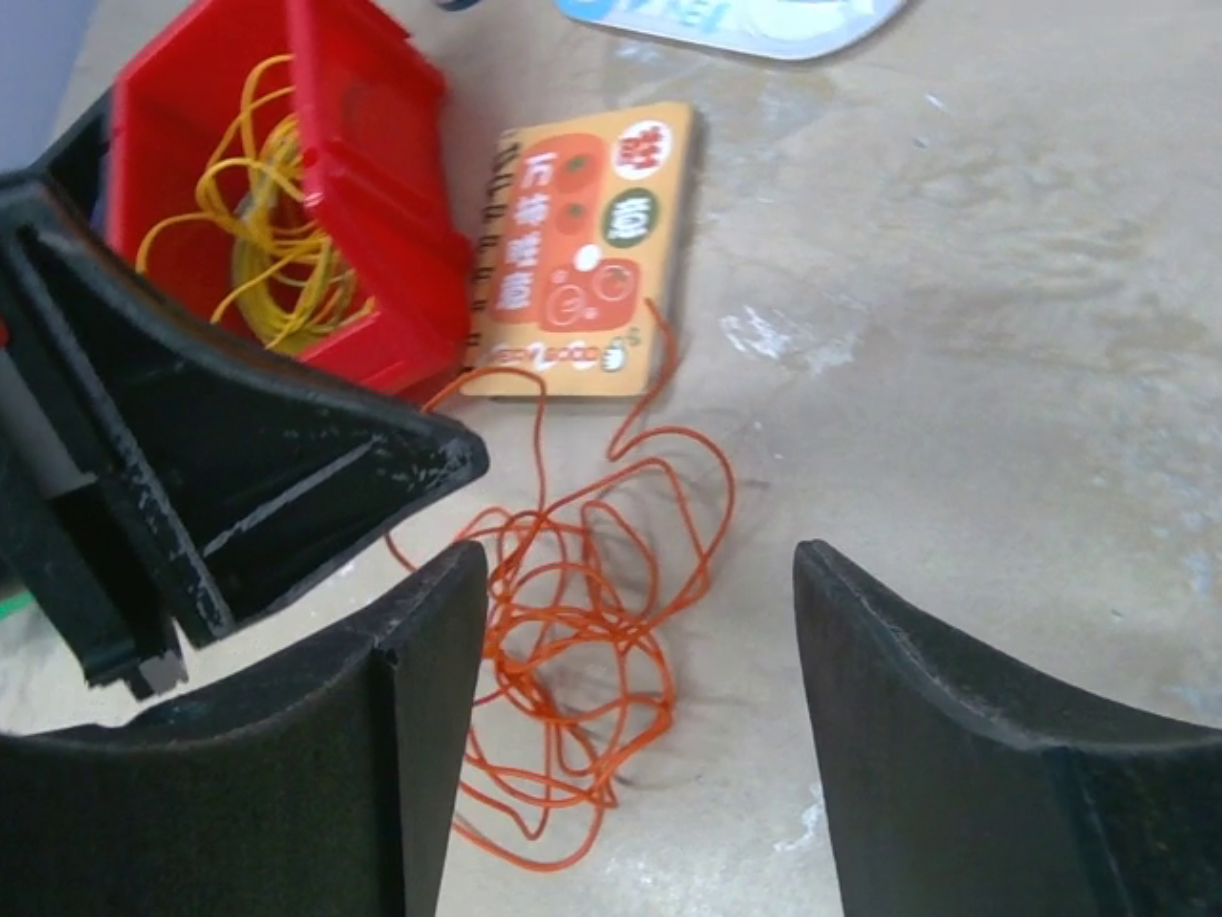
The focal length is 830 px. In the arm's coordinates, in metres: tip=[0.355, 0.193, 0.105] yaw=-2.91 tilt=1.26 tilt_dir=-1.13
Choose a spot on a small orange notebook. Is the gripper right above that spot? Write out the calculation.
Small orange notebook: at (589, 172)
Going straight down, the gripper lands at: (827, 613)
Offset right in the image ~ -0.070 m
Offset up in the image ~ 0.156 m
Image right, in the arm's axes = (cos(yaw), sin(yaw)) = (cos(-2.91), sin(-2.91)) = (-0.973, -0.230)
Image up, in the arm's axes = (-sin(yaw), cos(yaw)) = (0.230, -0.973)
Move = offset right * image right + offset up * image up = -0.070 * (-0.973, -0.230) + 0.156 * (0.230, -0.973) = (0.104, -0.136) m
New position = tip + move = (0.355, 0.193) + (0.104, -0.136) = (0.459, 0.057) m
Length of the move = sqrt(0.104**2 + (-0.136)**2) = 0.171 m
Lined up (within 0.02 m)? 0.171 >= 0.02, so no
